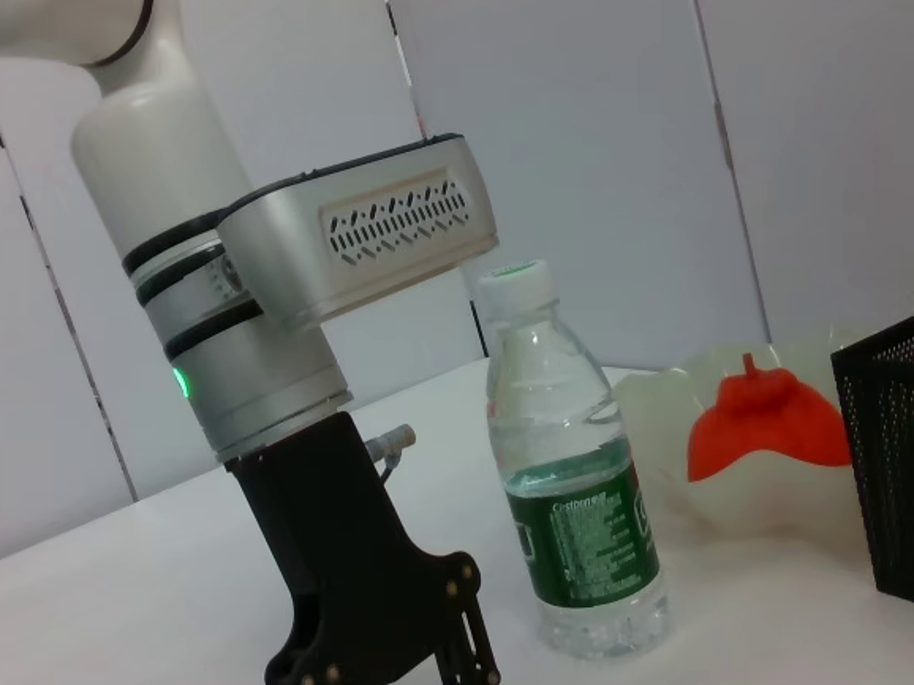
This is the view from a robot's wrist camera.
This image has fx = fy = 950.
Question: position of the green label wrt camera, x right, y down, z forward, units inches?
Answer: (2.9, 3.4, 16.6)

Question: What translation vector, in inches, points from the camera to the bottle? Axes: x right, y down, z forward.
Answer: (2.4, 1.6, 16.4)

